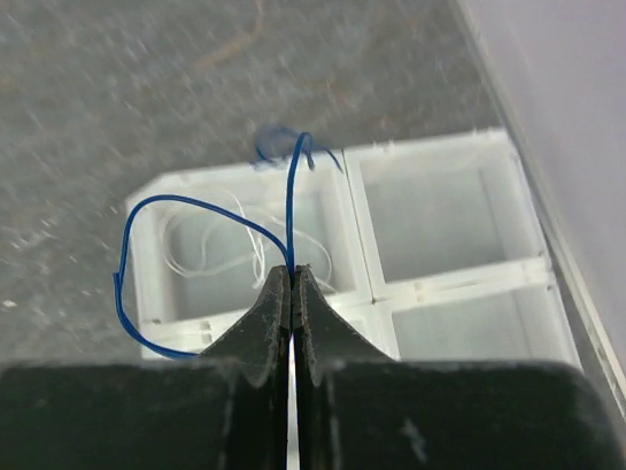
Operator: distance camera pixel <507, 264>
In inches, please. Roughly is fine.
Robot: 14 in
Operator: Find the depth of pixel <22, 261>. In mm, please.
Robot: 384 mm
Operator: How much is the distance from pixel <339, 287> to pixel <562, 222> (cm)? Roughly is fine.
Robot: 28 cm
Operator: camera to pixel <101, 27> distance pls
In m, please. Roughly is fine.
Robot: 0.44 m
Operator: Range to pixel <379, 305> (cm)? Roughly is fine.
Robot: 33 cm
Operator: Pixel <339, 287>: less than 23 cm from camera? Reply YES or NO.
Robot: NO
